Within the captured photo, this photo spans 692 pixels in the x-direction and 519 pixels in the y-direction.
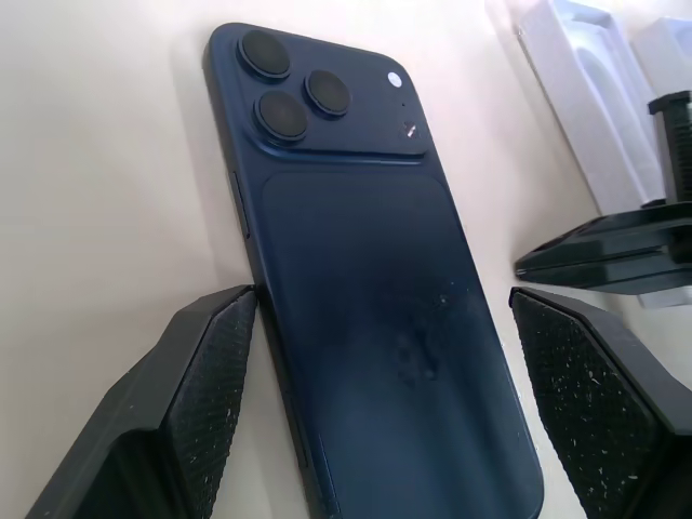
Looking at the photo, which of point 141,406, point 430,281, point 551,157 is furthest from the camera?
point 551,157

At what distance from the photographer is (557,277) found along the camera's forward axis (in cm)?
15.4

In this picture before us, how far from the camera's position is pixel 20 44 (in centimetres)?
9.5

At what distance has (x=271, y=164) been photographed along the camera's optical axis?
107mm

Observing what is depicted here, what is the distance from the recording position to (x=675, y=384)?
61 mm

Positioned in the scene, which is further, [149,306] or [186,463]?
[149,306]

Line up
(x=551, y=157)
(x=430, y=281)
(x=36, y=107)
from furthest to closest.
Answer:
(x=551, y=157)
(x=430, y=281)
(x=36, y=107)

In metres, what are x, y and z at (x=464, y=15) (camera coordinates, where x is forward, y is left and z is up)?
(0.211, -0.059, 0.124)

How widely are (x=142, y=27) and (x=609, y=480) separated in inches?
5.59

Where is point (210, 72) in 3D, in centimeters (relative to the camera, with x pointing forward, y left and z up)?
(11.1, 3.6, 5.0)

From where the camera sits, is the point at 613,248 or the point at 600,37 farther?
the point at 600,37

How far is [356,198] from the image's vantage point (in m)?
0.120

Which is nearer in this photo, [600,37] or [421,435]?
[421,435]

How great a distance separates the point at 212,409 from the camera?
0.236ft

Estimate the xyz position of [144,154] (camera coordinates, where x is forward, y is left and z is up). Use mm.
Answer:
(102, 49, 26)

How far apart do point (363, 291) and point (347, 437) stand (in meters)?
0.036

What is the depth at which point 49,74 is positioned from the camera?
3.78 inches

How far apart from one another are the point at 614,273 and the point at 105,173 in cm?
16.2

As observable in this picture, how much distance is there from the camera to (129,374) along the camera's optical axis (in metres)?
0.064

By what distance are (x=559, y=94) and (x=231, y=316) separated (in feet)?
0.732

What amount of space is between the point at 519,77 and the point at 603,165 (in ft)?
0.208

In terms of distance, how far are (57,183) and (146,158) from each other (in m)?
0.020

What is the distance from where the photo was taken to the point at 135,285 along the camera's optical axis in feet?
0.304
